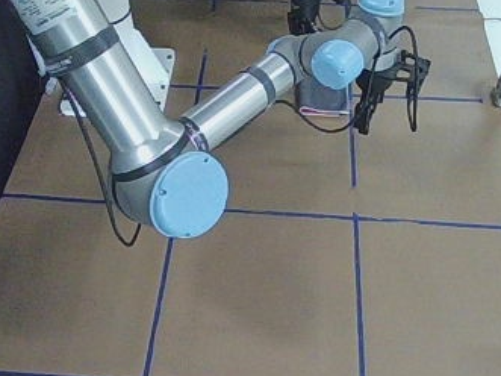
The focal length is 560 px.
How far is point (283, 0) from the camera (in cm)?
170.7
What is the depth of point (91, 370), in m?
1.037
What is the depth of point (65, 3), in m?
0.613
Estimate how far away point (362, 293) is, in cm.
113.0
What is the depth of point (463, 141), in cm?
137.4
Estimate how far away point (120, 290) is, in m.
1.131
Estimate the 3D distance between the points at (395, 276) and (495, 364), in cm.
24.7
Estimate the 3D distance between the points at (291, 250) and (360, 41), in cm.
46.2
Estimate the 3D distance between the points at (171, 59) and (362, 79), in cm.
65.4
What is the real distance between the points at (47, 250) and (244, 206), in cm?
43.4
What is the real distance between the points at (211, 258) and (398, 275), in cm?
39.3
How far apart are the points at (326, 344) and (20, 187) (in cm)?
77.6
